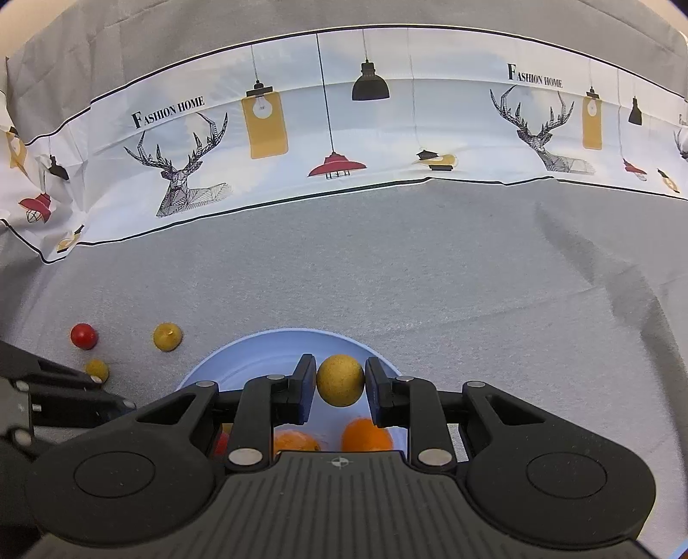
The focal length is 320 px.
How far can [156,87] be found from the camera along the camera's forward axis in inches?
14.94

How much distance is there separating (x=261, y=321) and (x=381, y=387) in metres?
0.21

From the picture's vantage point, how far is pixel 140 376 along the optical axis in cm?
26.3

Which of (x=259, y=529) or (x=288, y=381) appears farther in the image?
(x=288, y=381)

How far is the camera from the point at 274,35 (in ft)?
1.20

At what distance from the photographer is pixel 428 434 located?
6.6cm

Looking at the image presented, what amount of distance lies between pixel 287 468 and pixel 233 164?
1.636 ft

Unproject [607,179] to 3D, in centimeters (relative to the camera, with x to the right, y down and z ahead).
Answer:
(48.7, -19.7, 40.9)

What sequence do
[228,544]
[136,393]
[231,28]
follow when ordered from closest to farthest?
[228,544], [136,393], [231,28]

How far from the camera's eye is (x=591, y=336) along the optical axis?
0.800 feet

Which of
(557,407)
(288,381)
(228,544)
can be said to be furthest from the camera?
(557,407)

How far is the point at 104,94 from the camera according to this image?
358 mm

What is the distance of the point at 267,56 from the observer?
38.6 centimetres

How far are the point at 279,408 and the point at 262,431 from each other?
0.03 metres

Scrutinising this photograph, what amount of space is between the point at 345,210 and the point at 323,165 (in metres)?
0.11

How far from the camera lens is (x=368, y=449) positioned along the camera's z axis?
185mm

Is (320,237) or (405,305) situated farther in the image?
(320,237)

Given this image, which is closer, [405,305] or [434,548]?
[434,548]

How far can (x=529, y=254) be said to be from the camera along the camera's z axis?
0.31 m

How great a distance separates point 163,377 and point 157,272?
0.14 m

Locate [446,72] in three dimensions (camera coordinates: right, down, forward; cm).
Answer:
(16.9, -34.1, 40.7)

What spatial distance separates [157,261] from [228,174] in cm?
18.2

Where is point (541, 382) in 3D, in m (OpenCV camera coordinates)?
(0.172, 0.080, 0.227)
